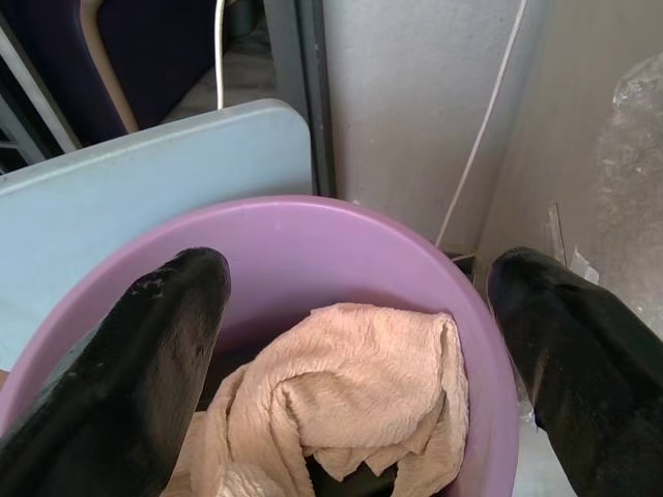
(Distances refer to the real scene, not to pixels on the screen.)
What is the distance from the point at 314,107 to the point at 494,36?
1.018 ft

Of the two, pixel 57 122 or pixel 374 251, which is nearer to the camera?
pixel 374 251

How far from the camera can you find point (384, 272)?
0.357 m

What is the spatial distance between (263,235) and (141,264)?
10.3 centimetres

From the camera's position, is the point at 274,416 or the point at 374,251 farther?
the point at 374,251

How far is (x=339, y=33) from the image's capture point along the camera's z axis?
67.8 centimetres

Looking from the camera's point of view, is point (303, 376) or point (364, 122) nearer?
point (303, 376)

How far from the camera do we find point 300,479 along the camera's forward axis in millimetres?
298

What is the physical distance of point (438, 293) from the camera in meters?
0.316

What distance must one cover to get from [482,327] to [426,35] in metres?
0.539

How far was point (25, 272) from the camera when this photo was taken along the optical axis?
336mm

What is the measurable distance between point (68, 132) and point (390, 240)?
1.042 meters

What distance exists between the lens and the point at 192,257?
9.1cm

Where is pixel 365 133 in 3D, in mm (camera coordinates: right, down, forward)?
(59, -217, 801)

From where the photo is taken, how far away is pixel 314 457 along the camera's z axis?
0.312 m

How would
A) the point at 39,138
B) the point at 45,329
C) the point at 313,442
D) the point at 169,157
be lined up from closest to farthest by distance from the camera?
the point at 45,329 → the point at 313,442 → the point at 169,157 → the point at 39,138

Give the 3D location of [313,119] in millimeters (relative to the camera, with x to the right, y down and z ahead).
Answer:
(-38, -233, 769)

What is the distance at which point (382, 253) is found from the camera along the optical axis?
0.351 meters

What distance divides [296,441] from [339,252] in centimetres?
15.7

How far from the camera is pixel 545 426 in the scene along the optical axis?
80 mm

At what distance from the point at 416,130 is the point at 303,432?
0.611m

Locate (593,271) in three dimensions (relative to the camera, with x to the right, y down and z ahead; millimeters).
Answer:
(171, 16, 276)

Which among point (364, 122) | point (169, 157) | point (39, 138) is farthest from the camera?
point (39, 138)
